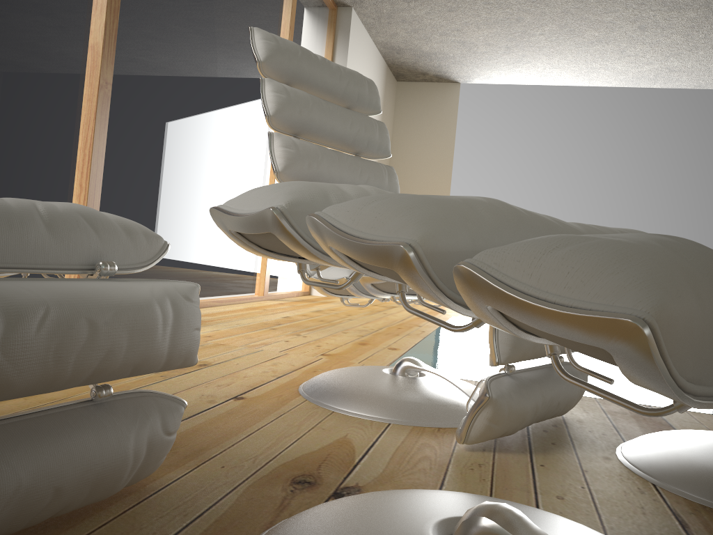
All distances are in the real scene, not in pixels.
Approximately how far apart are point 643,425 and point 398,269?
1424 millimetres

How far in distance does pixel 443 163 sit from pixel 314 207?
21.9 ft

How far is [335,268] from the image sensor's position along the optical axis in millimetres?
1475

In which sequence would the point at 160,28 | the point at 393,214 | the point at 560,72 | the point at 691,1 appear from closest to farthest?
the point at 393,214 → the point at 160,28 → the point at 691,1 → the point at 560,72

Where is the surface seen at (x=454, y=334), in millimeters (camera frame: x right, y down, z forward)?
(521, 453, 3287)

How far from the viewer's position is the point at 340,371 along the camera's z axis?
1.65 meters

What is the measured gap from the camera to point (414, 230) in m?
0.42

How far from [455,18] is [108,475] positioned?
202 inches

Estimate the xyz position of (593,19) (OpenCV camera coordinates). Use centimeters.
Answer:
(192, -185, 499)

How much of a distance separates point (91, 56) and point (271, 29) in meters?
1.82

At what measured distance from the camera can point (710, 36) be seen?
5098 mm

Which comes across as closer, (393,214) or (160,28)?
(393,214)

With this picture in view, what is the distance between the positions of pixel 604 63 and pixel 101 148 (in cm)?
508

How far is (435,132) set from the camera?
711 cm

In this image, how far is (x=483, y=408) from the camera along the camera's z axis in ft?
3.92

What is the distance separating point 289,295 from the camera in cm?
471

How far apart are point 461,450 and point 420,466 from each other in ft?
0.50

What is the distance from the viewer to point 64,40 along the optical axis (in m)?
2.24

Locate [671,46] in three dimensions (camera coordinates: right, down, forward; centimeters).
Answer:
(275, -177, 538)

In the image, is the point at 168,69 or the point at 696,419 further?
the point at 168,69

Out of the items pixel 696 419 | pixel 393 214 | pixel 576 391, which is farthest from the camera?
pixel 696 419

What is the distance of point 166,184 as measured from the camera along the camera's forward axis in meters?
2.97

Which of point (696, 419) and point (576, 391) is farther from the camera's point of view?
point (696, 419)
